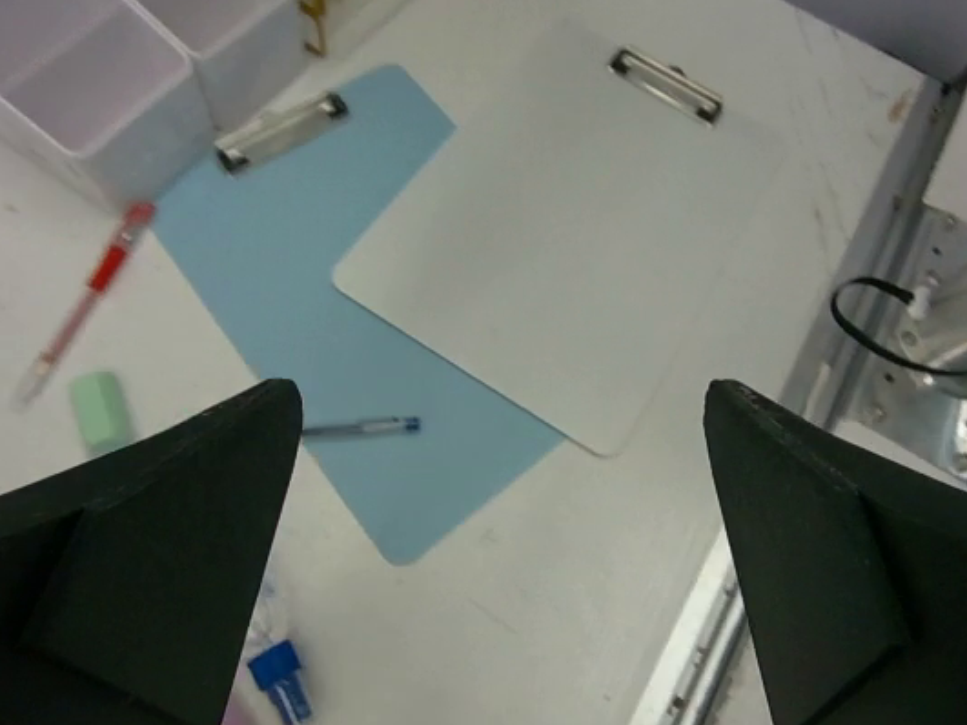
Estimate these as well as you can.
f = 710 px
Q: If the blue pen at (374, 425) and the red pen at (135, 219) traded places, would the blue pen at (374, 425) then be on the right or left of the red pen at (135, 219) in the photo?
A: Left
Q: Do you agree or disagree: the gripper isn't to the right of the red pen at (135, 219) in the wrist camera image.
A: Disagree
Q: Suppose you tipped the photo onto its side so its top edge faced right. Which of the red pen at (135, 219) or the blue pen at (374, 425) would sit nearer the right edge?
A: The red pen
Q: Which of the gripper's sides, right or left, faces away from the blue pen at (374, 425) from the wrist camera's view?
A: Right
